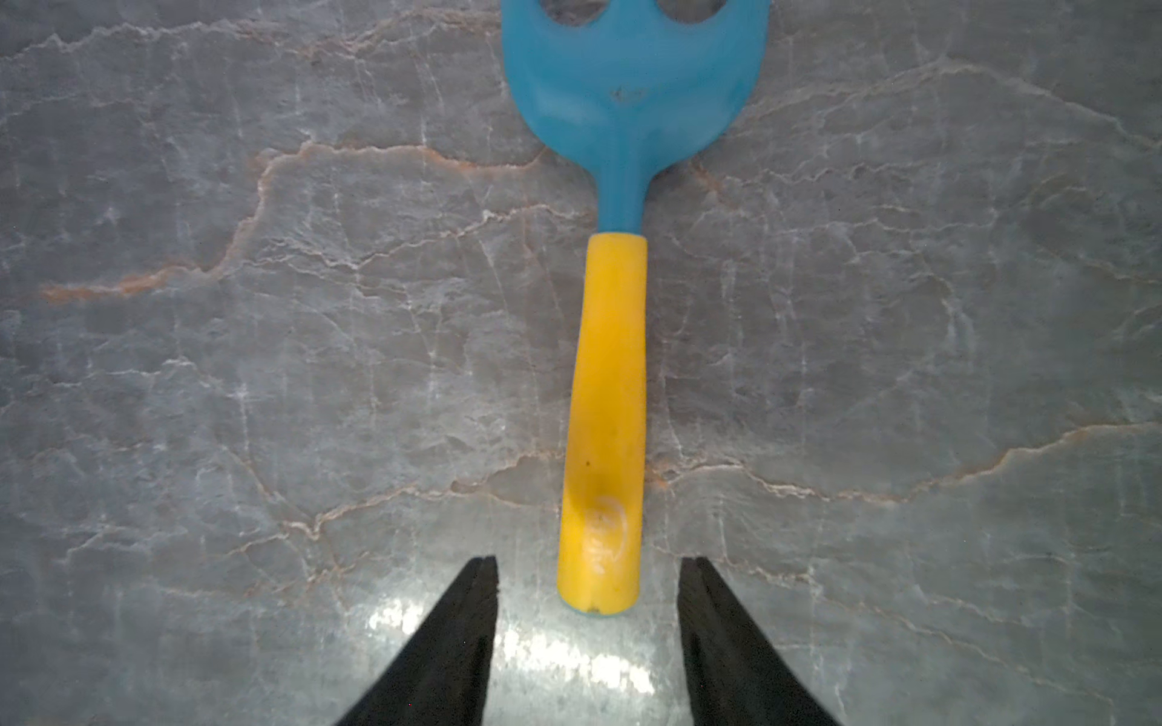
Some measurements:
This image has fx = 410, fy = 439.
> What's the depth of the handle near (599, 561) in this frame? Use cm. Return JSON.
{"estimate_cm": 11.2}
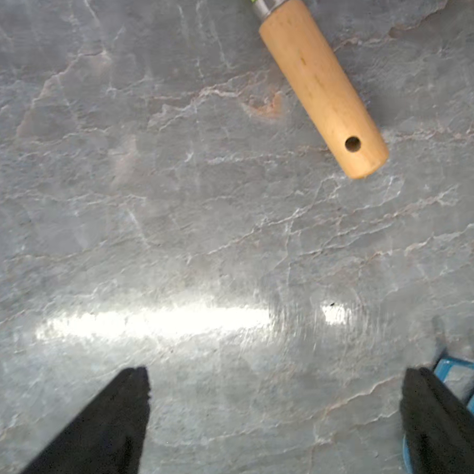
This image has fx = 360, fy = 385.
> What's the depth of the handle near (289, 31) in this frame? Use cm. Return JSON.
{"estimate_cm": 15.1}
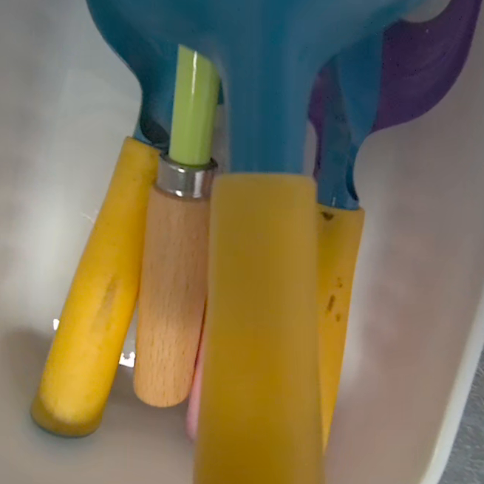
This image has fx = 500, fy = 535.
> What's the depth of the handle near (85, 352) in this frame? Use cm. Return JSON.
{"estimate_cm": 17.6}
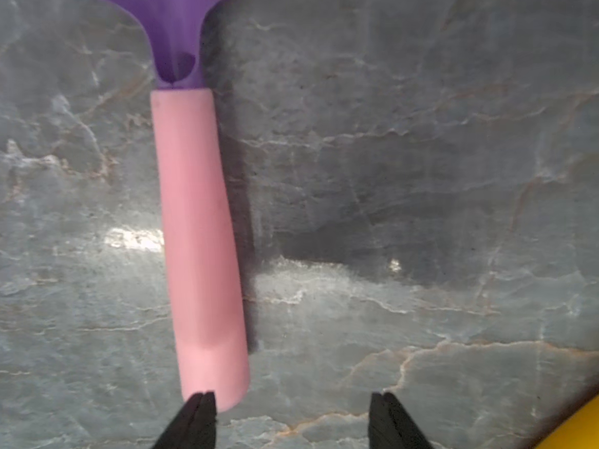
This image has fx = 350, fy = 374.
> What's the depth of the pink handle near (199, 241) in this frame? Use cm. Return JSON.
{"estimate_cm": 10.6}
